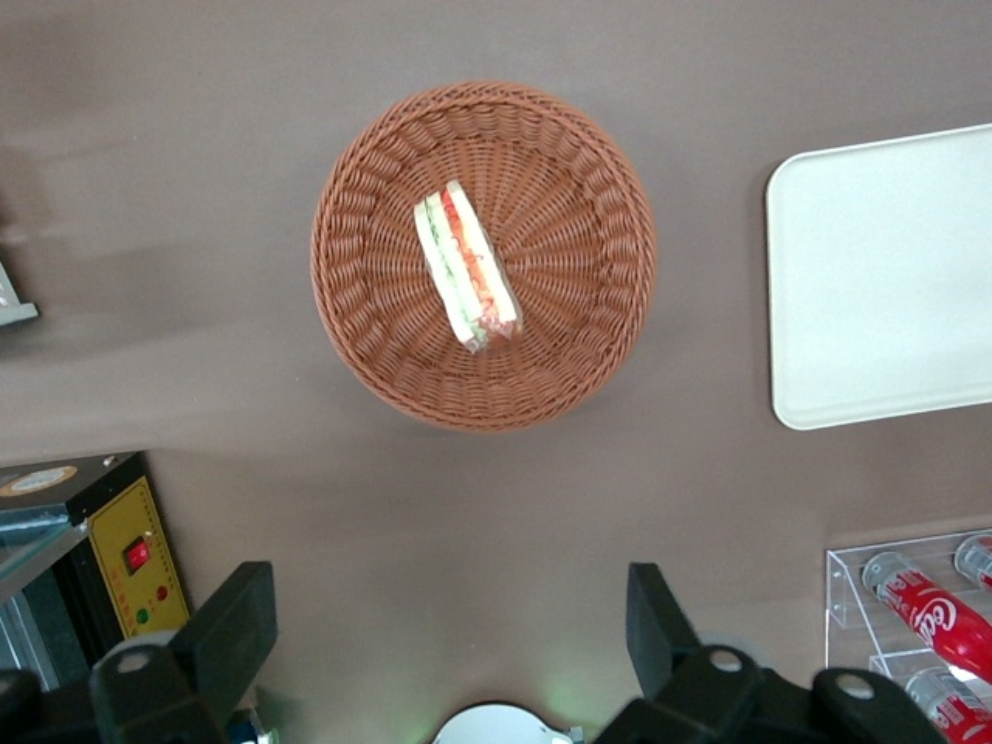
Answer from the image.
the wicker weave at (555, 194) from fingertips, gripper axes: 63 millimetres to the right; 153 millimetres up; 398 millimetres forward.
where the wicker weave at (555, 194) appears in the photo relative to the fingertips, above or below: Above.
